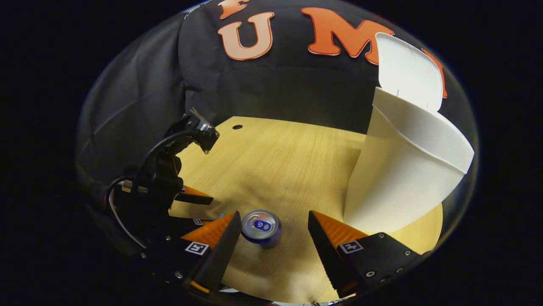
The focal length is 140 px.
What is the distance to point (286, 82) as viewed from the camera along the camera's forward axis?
49.1 cm

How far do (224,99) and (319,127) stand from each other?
0.535m

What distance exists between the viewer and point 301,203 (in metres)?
0.314

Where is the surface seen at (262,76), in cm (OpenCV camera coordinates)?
(-4.2, -40.5, 50.6)

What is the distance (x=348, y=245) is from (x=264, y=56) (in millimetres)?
650

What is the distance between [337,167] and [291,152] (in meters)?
0.173

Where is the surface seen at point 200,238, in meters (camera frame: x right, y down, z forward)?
(-0.062, 0.079, 0.083)

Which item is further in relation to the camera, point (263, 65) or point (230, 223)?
point (263, 65)

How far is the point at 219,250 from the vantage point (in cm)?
7.4

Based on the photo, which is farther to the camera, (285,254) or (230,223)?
(285,254)

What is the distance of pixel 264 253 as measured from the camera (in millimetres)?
220

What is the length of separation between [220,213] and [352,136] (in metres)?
0.613

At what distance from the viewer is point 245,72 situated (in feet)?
1.668

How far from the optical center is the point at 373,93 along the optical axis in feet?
1.170

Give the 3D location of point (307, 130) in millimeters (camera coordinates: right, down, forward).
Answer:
(160, -137, 593)

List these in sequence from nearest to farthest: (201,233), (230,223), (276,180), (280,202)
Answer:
1. (201,233)
2. (230,223)
3. (280,202)
4. (276,180)

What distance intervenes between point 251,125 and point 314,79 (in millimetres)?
396

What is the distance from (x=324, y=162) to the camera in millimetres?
429

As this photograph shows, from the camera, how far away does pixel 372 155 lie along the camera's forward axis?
0.630ft

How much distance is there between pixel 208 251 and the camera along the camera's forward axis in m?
0.066

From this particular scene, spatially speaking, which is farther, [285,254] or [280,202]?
[280,202]

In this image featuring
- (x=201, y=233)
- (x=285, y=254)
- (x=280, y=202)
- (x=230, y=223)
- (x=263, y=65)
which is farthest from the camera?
(x=263, y=65)

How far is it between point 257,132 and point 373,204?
1.794 ft
